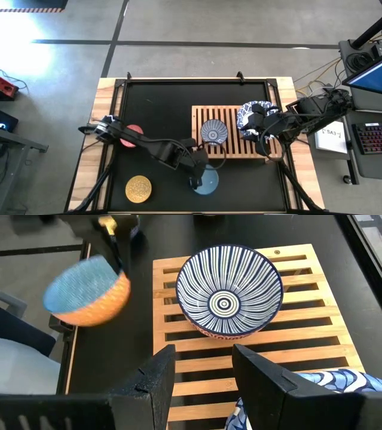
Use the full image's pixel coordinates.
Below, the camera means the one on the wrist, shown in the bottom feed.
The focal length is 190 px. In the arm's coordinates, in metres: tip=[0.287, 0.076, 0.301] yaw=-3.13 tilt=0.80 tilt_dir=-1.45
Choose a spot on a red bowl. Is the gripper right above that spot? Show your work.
Red bowl: at (228, 289)
Going straight down, the gripper lands at: (213, 384)
Error right in the image ≈ 0.026 m
Error up in the image ≈ 0.119 m
Image right, in the arm's axes = (cos(yaw), sin(yaw)) = (cos(-3.13), sin(-3.13)) = (-1.000, -0.012)
Image up, in the arm's axes = (-sin(yaw), cos(yaw)) = (0.012, -1.000)
Move = error right * image right + error up * image up = 0.026 * (-1.000, -0.012) + 0.119 * (0.012, -1.000) = (-0.025, -0.119) m
Target = tip + move = (0.287, 0.076) + (-0.025, -0.119) = (0.262, -0.043) m
Distance to move = sqrt((-0.025)^2 + (-0.119)^2) = 0.122 m
Lined up (within 0.02 m)? 0.122 >= 0.02, so no
